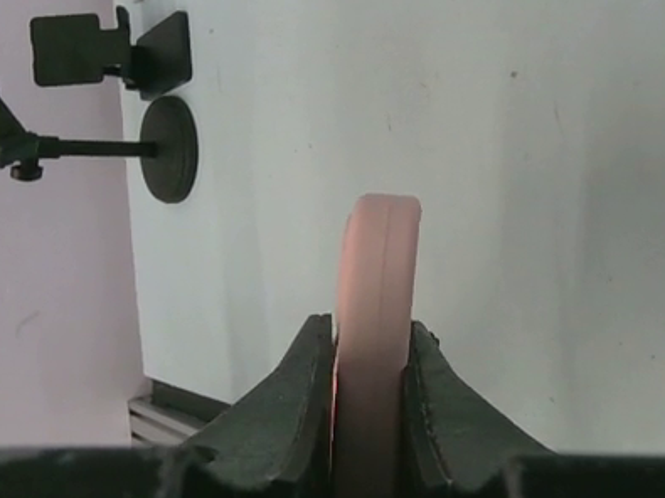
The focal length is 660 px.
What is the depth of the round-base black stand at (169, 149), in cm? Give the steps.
Actual span ≈ 11.0 cm
Edges: (169, 96), (169, 202)
Span in the image = 202 - 96 = 106 px
Distance = focal length · actual span / span in the image = 660 · 11.0 / 106 = 68.5 cm
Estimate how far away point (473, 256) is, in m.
0.401
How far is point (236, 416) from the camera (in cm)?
9.0
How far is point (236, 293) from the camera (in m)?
0.624
